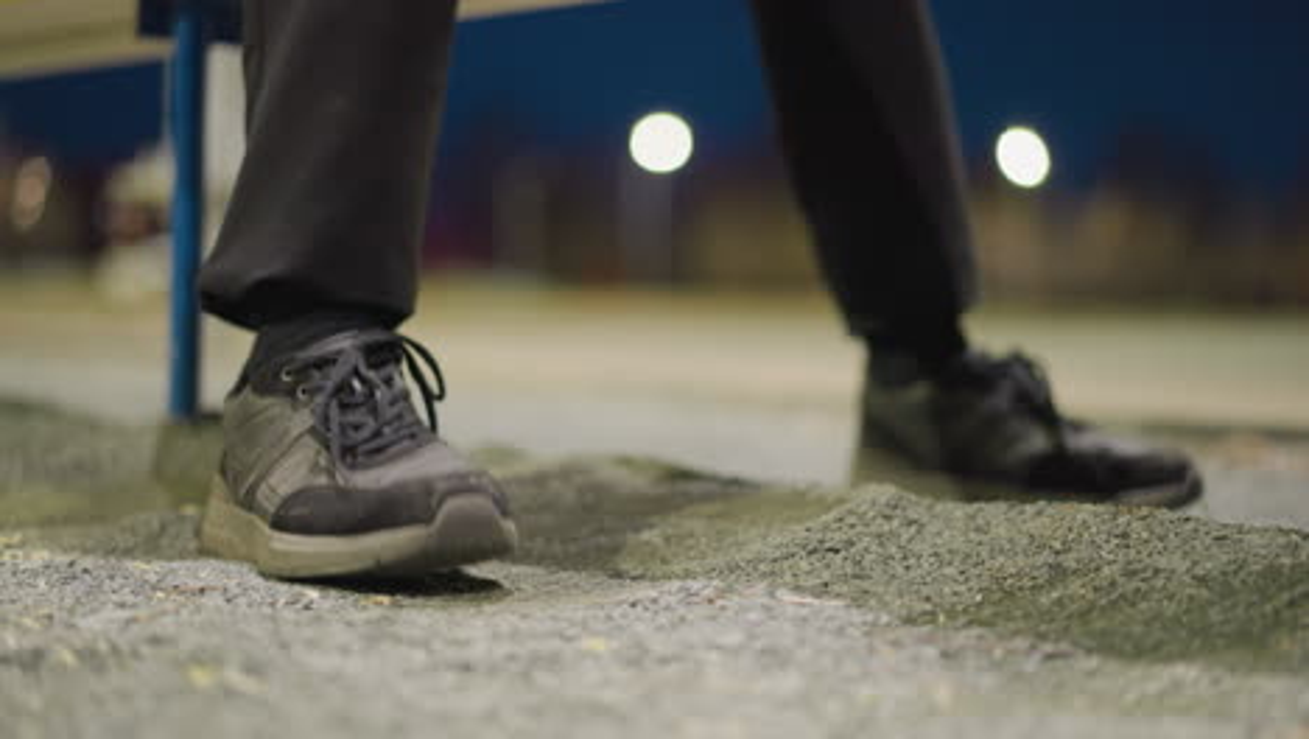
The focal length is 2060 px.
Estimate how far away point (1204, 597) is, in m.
1.22
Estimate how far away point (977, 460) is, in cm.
171.3
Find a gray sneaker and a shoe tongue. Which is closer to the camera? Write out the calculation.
Gray sneaker: pixel (1008, 440), depth ≈ 169.2 cm
Shoe tongue: pixel (351, 342), depth ≈ 131.4 cm
Depths: 131.4 < 169.2
Closer to the camera: shoe tongue
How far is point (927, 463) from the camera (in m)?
1.74
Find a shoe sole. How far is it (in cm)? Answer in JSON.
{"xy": [1008, 491], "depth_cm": 169.8}
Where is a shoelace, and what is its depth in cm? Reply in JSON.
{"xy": [370, 396], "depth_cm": 131.8}
